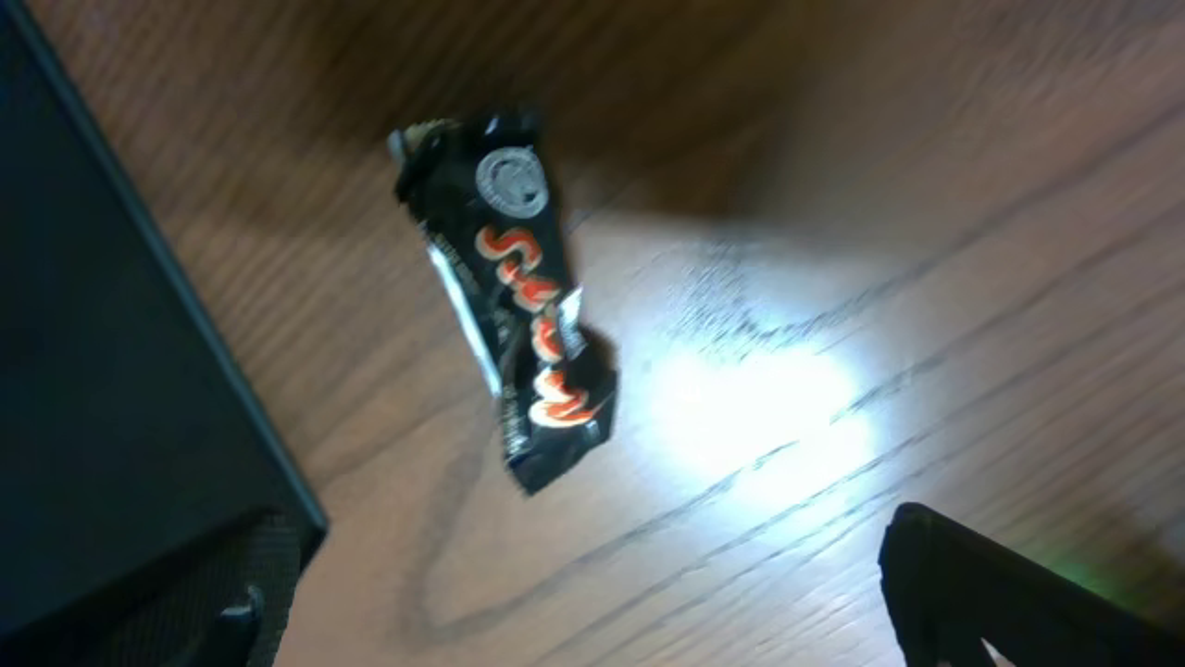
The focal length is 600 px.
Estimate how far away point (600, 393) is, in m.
0.142
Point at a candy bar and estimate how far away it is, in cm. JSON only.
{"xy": [511, 297], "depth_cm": 12.3}
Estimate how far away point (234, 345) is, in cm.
16.1
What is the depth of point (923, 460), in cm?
15.7
